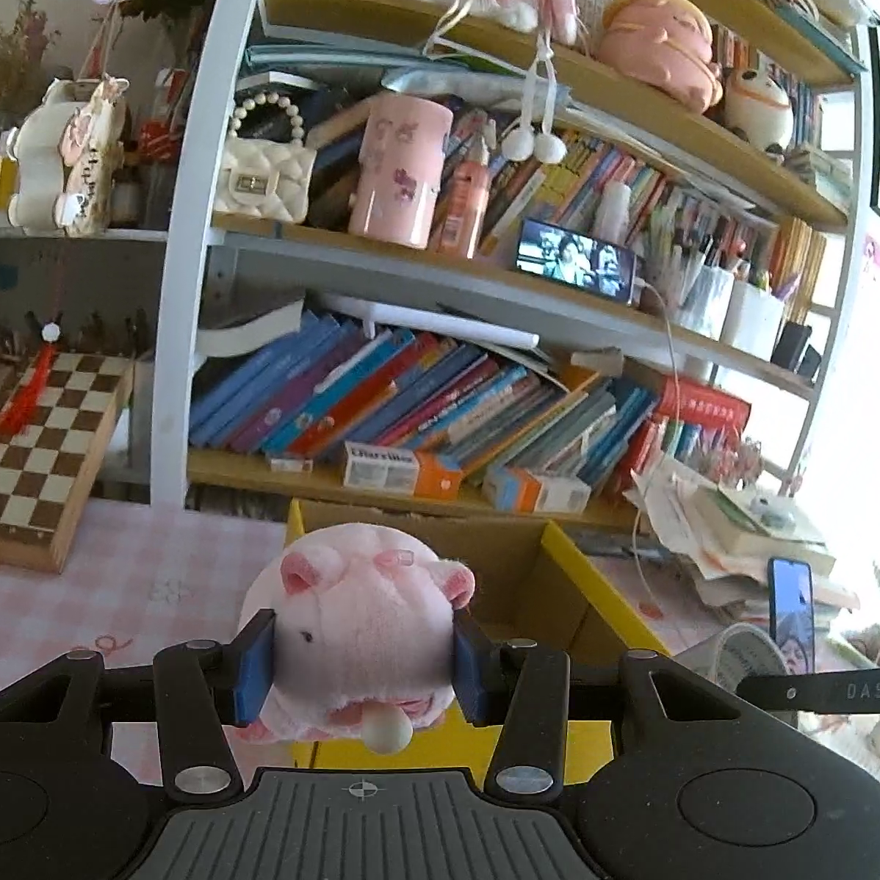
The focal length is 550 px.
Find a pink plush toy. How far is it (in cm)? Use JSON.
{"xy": [361, 598], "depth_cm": 12.4}
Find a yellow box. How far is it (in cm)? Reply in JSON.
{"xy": [541, 588], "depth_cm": 48.0}
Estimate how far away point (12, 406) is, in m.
0.505
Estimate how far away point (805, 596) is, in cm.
50.6
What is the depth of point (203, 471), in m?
0.631
